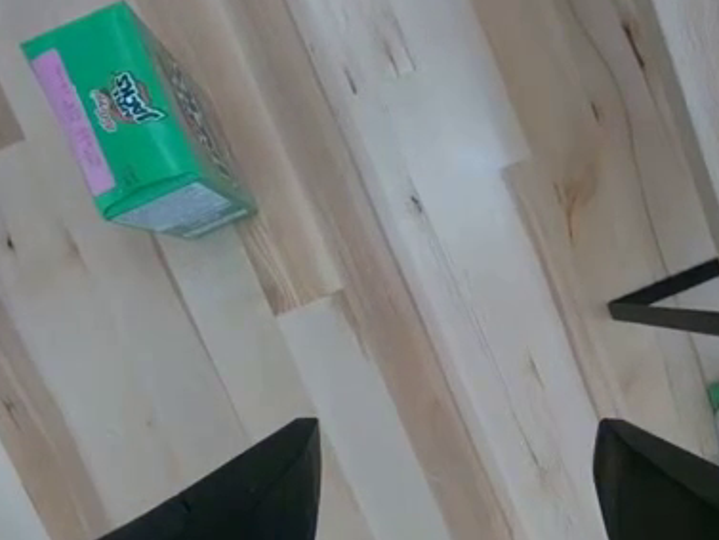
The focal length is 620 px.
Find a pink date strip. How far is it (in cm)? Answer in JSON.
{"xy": [46, 63], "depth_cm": 22.6}
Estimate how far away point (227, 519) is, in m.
0.07
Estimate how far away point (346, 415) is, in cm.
37.2
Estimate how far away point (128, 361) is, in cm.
36.0
